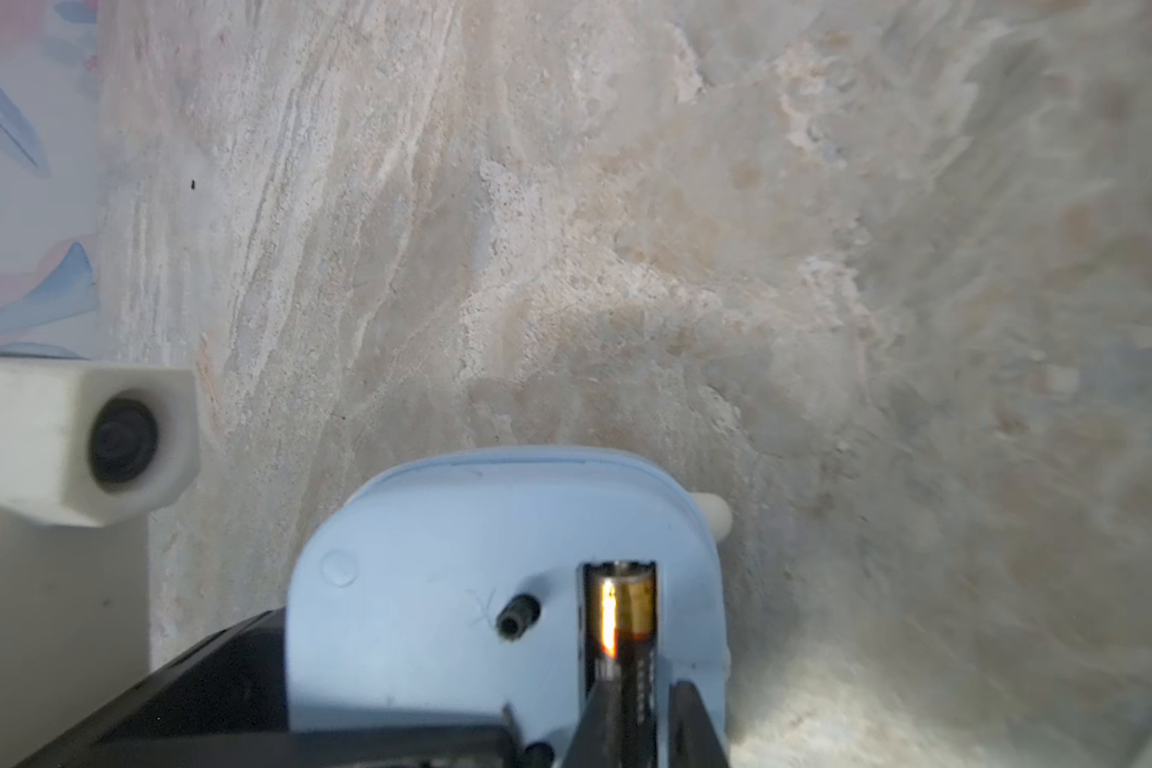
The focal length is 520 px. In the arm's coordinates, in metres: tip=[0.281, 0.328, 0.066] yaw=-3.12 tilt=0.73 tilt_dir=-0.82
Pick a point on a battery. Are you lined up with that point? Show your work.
Battery: at (636, 674)
Where the gripper would land if lowered straight down: (710, 666)
Error right in the image: about -0.011 m
Error up in the image: about 0.001 m
Image right, in the arm's axes = (cos(yaw), sin(yaw)) = (cos(-3.12), sin(-3.12)) = (-1.000, -0.022)
Image up, in the arm's axes = (-sin(yaw), cos(yaw)) = (0.022, -1.000)
Move = error right * image right + error up * image up = -0.011 * (-1.000, -0.022) + 0.001 * (0.022, -1.000) = (0.011, -0.001) m
Target = tip + move = (0.281, 0.328) + (0.011, -0.001) = (0.292, 0.327) m
Length of the move = sqrt(0.011^2 + (-0.001)^2) = 0.011 m
Lined up (within 0.02 m)? 0.011 < 0.02, so yes
